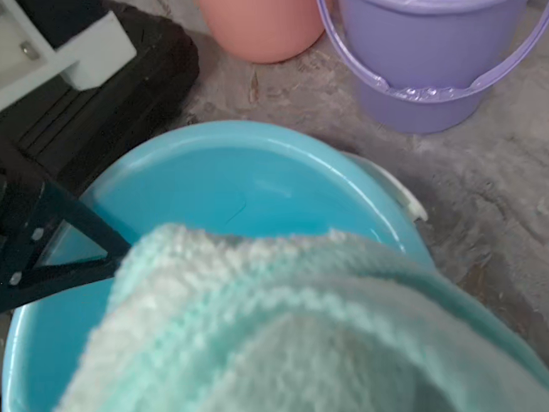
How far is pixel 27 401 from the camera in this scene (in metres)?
0.240

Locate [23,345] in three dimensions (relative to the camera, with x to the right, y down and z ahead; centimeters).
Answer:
(-13.4, 7.1, 24.2)

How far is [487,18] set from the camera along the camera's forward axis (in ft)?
1.073

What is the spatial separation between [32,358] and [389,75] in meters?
0.345

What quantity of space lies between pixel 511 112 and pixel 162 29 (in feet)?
1.429

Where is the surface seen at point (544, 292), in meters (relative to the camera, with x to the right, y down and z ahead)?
(0.254, 0.076, 0.367)

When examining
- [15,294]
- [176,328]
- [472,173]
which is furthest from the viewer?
[472,173]

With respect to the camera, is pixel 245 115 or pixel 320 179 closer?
pixel 320 179

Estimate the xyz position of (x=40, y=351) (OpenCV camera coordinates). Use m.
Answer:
(-0.128, 0.076, 0.248)

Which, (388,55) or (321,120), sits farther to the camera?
(321,120)

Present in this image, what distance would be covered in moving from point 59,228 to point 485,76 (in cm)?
37.3

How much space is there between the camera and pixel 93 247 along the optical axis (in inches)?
9.29

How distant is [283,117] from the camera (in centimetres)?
53.9

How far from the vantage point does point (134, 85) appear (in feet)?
1.685

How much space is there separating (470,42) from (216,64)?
366 millimetres

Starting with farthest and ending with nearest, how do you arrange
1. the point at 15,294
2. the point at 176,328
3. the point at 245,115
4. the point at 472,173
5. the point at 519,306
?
1. the point at 245,115
2. the point at 472,173
3. the point at 519,306
4. the point at 15,294
5. the point at 176,328

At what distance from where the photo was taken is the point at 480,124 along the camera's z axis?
1.541 ft

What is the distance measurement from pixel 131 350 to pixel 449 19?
1.122 ft

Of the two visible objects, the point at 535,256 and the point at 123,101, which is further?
the point at 123,101

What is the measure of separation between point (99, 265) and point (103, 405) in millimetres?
184

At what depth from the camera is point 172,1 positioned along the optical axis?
0.716m

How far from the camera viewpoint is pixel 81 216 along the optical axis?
21.8cm

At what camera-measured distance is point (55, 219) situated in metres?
0.210
